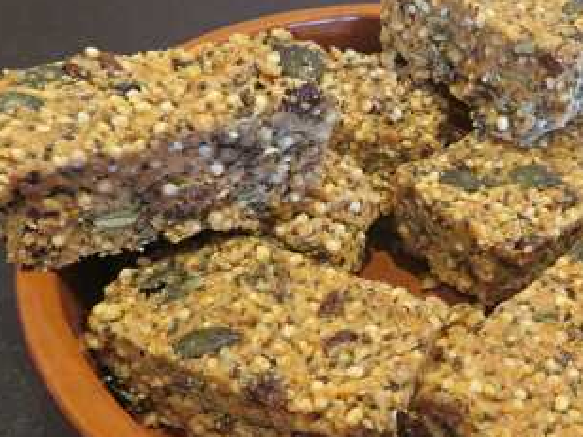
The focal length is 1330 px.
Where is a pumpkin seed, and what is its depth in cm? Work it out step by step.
Location: (205, 341)
Endpoints: (173, 349), (237, 333)
Size in the image = √((237 - 173)² + (349 - 333)²) = 66 px
True size ≈ 1.2 cm
Depth = focal length × true size / size in the image = 1330 × 1.2 / 66 = 24.2 cm
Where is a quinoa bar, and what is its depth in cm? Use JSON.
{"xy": [142, 144], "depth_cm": 23.4}
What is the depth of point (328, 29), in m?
0.312
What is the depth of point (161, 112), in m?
0.240
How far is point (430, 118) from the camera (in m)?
0.291
